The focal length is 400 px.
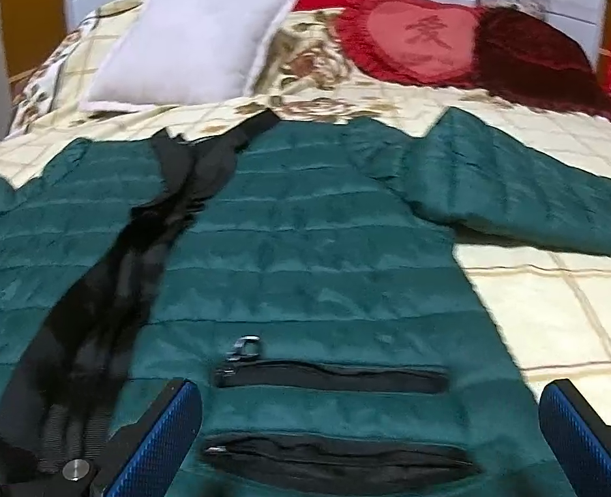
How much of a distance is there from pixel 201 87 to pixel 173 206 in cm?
55.4

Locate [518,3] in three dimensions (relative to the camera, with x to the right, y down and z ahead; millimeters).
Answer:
(632, -789, 969)

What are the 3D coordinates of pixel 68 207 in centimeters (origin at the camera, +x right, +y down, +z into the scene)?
(-23.9, -4.3, 35.3)

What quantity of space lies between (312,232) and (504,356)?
16.1 centimetres

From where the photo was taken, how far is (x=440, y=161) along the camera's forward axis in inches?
12.82

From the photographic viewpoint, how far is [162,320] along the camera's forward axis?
22.2 cm

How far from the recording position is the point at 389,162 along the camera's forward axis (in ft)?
1.172

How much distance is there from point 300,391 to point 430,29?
3.569ft

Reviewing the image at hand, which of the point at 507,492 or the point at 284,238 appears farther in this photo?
the point at 284,238

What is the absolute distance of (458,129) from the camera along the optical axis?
35.7cm

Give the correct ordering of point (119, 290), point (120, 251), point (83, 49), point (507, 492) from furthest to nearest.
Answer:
1. point (83, 49)
2. point (120, 251)
3. point (119, 290)
4. point (507, 492)

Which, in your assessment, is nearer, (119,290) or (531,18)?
(119,290)

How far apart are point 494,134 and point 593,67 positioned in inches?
44.27

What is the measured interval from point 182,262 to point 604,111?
1.129 m

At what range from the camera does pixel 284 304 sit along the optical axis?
229mm

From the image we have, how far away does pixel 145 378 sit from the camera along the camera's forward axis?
185 mm

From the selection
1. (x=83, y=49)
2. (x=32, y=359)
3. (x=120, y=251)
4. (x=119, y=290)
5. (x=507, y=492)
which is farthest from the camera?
(x=83, y=49)

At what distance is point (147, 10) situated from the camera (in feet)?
2.712

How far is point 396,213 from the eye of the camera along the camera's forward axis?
1.012 ft

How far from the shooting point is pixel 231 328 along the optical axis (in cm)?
21.5

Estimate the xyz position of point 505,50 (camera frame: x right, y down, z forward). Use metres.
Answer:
(0.549, -0.580, 0.953)

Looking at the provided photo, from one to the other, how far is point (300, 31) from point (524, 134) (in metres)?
0.723
